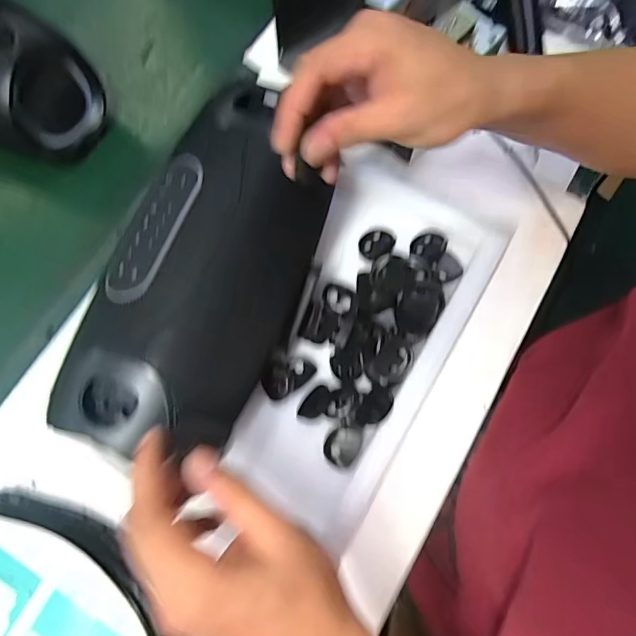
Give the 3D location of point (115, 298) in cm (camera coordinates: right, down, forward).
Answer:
(-12.8, -1.3, 29.4)

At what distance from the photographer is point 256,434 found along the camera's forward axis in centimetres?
38.3

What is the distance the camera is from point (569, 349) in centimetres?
33.0

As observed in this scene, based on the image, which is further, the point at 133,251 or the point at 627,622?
the point at 133,251

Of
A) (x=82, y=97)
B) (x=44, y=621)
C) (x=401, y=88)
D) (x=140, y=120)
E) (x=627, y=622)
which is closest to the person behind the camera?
(x=627, y=622)

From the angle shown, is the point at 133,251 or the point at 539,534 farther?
the point at 133,251

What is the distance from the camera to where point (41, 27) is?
0.426 m

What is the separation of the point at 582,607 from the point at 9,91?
54.5 centimetres

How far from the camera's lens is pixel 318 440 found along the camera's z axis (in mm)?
382

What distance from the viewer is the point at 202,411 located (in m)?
0.365

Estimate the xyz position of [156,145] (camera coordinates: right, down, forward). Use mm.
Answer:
(-191, -205, 550)

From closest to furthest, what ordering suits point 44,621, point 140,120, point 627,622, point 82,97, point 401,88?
point 627,622
point 401,88
point 44,621
point 82,97
point 140,120

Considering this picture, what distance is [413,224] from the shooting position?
0.425 meters

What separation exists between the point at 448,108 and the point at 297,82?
0.294 ft

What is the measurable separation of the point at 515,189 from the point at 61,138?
0.452 metres

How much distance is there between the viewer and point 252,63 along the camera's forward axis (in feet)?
1.678

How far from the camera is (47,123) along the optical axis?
0.441 m

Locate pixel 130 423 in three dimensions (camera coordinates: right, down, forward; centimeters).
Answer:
(-11.3, 6.3, 27.8)

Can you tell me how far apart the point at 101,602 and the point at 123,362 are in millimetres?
232

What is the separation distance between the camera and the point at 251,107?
0.342 metres

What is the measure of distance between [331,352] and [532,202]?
25.2 cm

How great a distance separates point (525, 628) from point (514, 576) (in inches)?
1.28

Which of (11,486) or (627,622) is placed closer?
(627,622)
